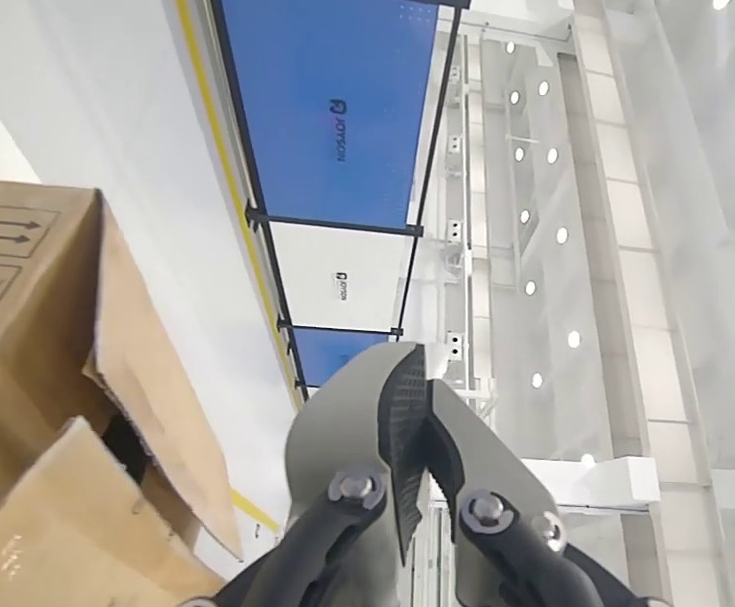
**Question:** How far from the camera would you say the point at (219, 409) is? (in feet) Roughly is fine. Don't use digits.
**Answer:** Ten feet.

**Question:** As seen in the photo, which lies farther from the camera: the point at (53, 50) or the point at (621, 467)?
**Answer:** The point at (621, 467).

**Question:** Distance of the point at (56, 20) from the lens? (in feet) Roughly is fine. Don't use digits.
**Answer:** Five feet.

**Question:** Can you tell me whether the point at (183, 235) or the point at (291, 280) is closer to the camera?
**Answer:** The point at (183, 235).

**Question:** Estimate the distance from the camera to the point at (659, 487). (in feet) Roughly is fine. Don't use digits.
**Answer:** Twenty-four feet.

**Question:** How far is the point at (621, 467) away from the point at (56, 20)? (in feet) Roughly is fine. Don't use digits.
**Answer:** Twenty-eight feet.

